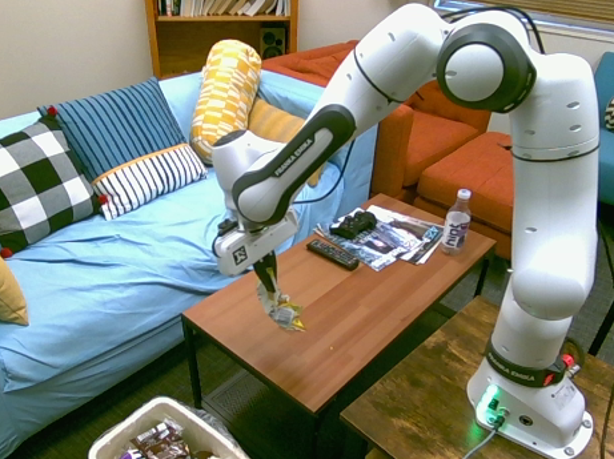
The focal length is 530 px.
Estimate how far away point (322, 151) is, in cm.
80.5
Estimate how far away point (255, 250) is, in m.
1.053
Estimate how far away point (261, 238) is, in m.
1.059
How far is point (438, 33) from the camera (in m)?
0.716
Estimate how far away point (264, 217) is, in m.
0.877
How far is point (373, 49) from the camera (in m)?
0.743
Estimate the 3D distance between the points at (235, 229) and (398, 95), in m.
0.408
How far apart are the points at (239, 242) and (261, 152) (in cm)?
18.3
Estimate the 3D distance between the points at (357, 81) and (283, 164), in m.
0.165
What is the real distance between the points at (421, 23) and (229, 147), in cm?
38.0
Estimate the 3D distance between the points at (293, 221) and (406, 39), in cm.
47.5
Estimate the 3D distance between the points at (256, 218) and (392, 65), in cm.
31.9
